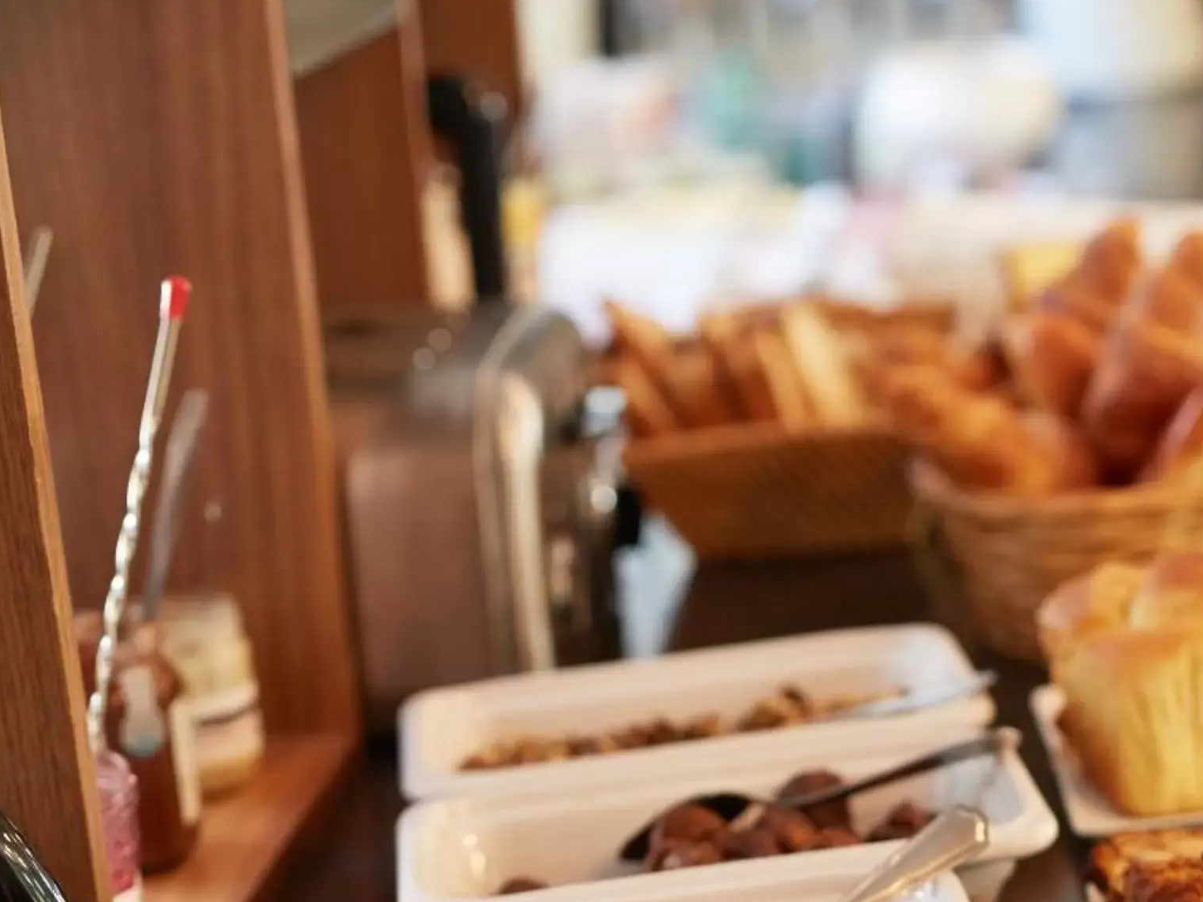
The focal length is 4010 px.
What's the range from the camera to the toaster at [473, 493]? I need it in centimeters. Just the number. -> 199.6
